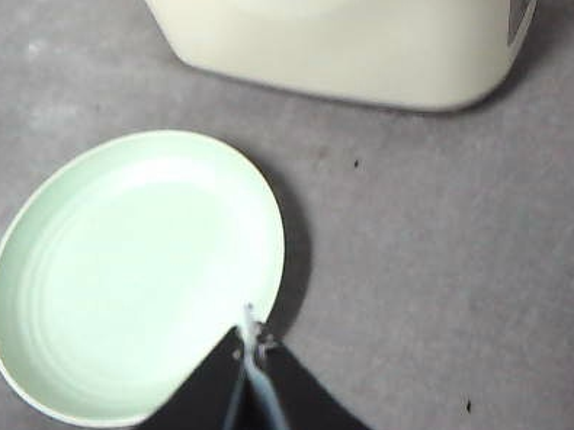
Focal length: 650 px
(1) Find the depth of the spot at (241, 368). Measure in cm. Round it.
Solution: Approximately 11 cm
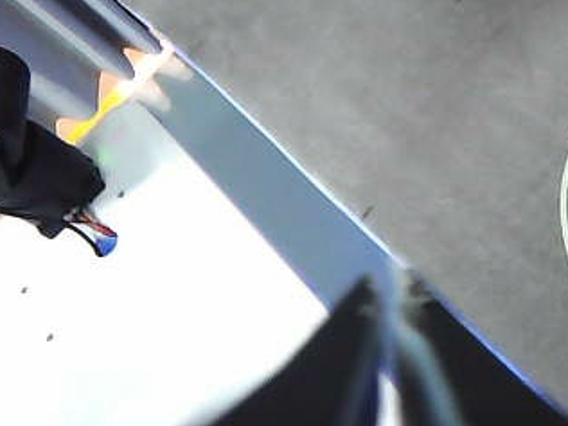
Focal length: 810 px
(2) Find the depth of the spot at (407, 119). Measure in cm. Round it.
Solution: Approximately 49 cm
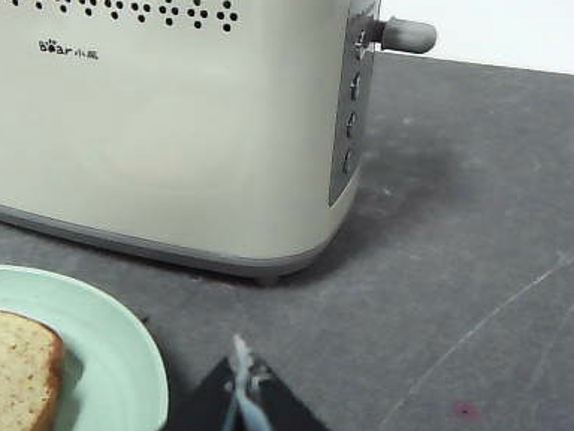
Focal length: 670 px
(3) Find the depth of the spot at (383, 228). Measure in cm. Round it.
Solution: Approximately 43 cm
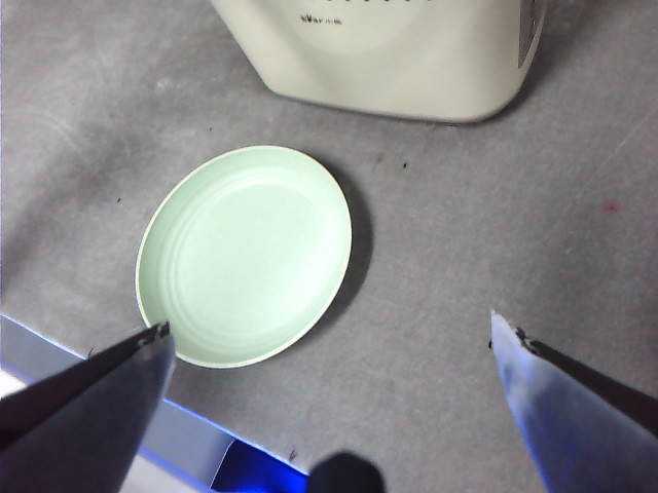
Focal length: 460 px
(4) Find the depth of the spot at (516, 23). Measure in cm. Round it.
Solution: Approximately 30 cm
